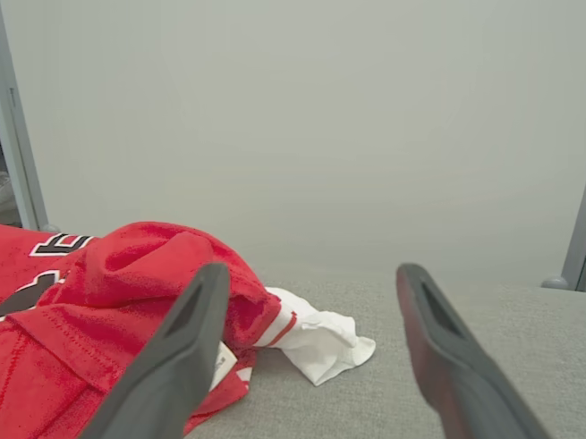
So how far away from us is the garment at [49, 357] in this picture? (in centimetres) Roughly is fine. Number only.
25
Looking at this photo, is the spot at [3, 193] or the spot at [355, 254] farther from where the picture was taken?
spot at [3, 193]
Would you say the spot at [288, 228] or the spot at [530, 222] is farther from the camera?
spot at [288, 228]
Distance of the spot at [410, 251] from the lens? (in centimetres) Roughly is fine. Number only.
73
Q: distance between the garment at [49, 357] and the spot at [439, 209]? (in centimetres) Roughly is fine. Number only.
59
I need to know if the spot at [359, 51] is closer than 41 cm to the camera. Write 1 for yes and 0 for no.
0
